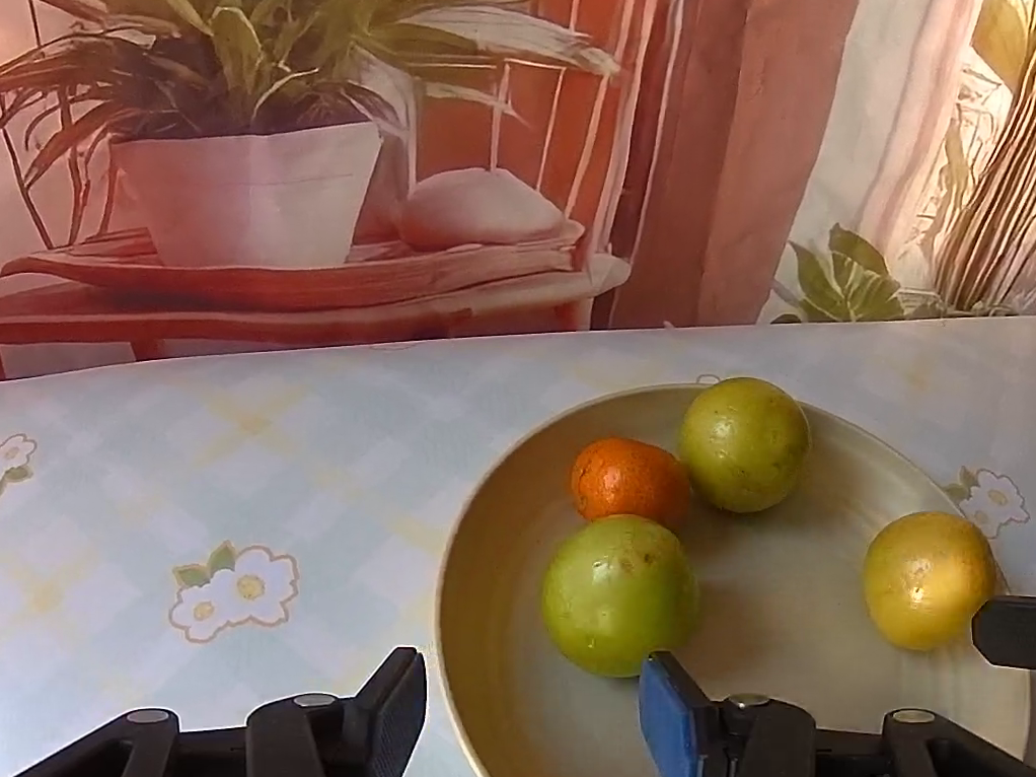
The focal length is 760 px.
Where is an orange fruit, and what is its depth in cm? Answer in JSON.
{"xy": [631, 483], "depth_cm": 23.6}
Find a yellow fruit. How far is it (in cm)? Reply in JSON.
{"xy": [930, 578], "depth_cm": 21.1}
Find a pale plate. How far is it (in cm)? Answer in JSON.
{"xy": [797, 629], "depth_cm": 23.8}
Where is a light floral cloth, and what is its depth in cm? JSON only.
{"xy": [87, 562], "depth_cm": 23.9}
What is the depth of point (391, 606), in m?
0.240
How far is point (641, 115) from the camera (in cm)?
36.4
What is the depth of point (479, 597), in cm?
22.3
